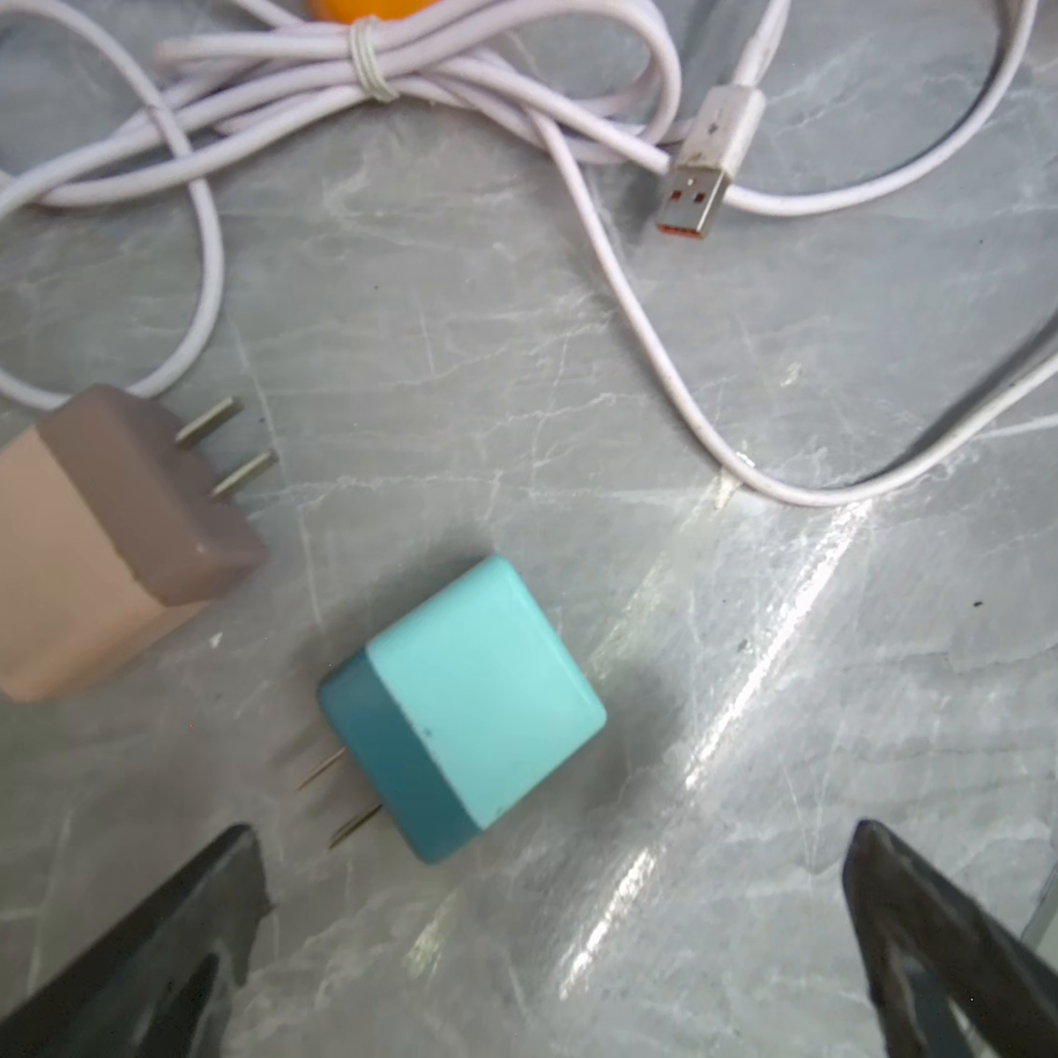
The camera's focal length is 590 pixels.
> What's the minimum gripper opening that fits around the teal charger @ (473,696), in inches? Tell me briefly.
The real-world width of the teal charger @ (473,696) is close to 1.7 inches.
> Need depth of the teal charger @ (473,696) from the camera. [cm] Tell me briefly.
From the viewpoint of this photo, the teal charger @ (473,696) is 11.7 centimetres away.
